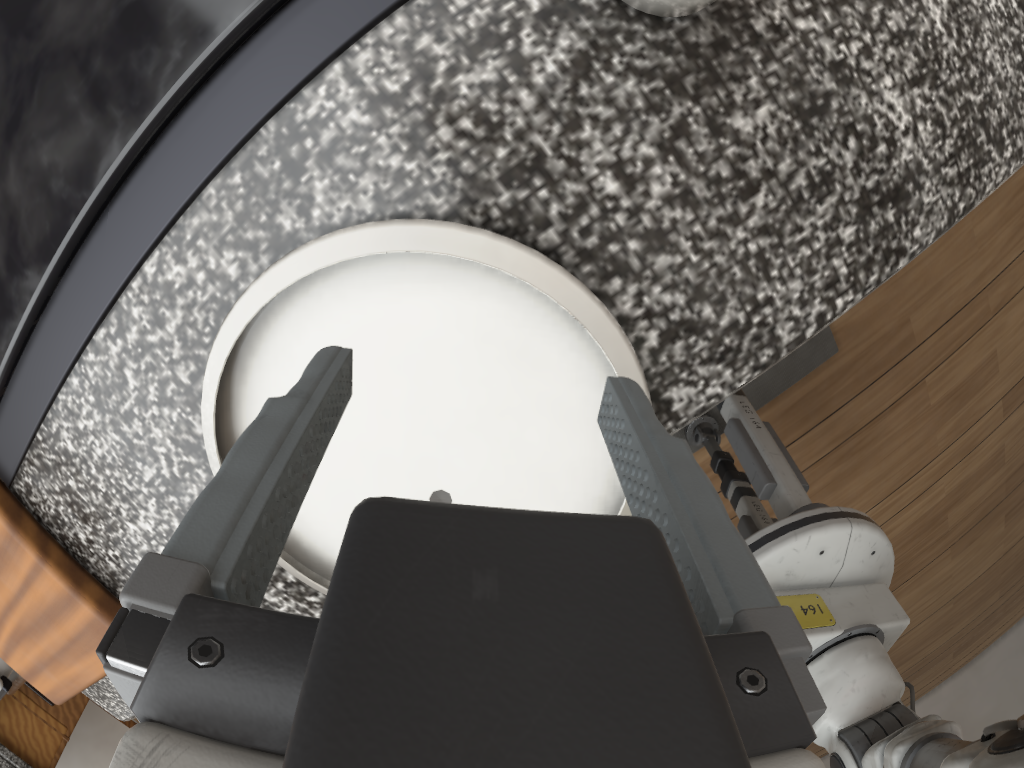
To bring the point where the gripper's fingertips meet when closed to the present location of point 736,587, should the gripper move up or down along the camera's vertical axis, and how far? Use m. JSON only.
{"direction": "down", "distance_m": 0.036}

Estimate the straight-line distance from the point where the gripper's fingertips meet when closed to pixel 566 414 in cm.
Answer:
13.1

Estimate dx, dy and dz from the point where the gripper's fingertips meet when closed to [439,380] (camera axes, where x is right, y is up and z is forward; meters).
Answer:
(-0.028, 0.002, 0.112)

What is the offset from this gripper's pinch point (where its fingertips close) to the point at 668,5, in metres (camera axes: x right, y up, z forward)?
(0.079, 0.167, 0.016)

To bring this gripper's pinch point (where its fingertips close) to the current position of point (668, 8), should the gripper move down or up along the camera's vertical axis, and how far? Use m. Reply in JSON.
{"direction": "up", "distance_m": 0.168}

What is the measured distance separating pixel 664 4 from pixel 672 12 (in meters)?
0.013

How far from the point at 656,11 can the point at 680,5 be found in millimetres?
17

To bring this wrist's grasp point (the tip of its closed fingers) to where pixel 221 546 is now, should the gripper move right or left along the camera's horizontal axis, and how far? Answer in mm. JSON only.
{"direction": "left", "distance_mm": 38}

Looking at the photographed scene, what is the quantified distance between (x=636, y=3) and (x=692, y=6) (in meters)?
0.027

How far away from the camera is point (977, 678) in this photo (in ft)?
7.116

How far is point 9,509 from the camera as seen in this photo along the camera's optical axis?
300mm

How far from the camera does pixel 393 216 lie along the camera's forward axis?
0.808ft

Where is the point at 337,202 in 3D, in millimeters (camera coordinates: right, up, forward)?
(-86, 90, 242)

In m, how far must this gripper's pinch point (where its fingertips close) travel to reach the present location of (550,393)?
0.121

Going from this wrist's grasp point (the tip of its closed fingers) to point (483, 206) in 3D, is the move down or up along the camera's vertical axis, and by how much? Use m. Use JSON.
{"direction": "up", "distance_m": 0.086}

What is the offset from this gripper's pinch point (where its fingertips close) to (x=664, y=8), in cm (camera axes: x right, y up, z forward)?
(7.9, 16.9, 2.1)

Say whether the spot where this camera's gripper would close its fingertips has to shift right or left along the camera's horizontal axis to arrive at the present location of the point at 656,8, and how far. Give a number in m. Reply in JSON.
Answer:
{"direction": "right", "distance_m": 0.076}

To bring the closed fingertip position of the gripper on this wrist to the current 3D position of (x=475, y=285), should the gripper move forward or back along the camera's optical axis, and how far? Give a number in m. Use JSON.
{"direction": "forward", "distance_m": 0.091}

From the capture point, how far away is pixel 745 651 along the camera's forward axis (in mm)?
61

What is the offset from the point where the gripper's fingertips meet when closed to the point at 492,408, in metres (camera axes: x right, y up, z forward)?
(0.000, -0.013, 0.120)
